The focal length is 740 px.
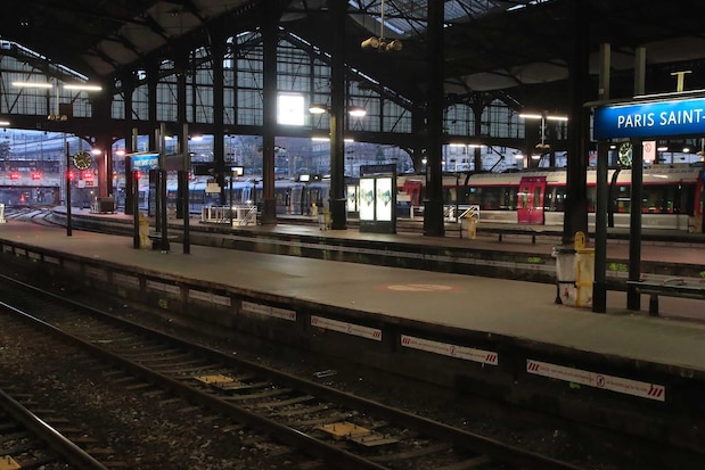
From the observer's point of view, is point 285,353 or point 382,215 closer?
point 285,353

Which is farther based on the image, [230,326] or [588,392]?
[230,326]

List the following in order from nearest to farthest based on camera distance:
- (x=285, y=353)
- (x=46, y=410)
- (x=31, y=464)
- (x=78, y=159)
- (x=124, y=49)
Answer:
(x=31, y=464) → (x=46, y=410) → (x=285, y=353) → (x=78, y=159) → (x=124, y=49)

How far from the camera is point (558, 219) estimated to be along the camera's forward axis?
3209 centimetres

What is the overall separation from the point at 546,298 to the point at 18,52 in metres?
43.7

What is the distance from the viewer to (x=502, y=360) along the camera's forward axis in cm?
780

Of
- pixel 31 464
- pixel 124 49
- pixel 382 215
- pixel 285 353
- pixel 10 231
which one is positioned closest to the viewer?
pixel 31 464

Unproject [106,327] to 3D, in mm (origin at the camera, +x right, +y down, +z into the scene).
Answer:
(-4360, 1636, 12970)

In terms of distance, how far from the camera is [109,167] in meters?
49.7

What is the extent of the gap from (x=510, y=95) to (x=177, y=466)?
49090 mm

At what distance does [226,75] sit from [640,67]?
4559 centimetres

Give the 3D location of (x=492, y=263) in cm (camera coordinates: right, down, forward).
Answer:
(352, 72, 1852)

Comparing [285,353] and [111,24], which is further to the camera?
[111,24]

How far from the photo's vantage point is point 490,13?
41125 mm

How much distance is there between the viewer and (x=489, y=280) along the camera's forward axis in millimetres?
13967

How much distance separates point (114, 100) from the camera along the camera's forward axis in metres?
50.8

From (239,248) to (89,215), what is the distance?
2675 cm

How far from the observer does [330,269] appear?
1596 cm

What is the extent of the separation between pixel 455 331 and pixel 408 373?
3.27 ft

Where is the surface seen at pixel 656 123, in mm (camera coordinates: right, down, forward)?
(3444, -1263, 8393)

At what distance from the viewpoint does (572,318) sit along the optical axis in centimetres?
919

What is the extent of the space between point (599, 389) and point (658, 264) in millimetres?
9295

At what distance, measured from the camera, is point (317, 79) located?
53588 millimetres
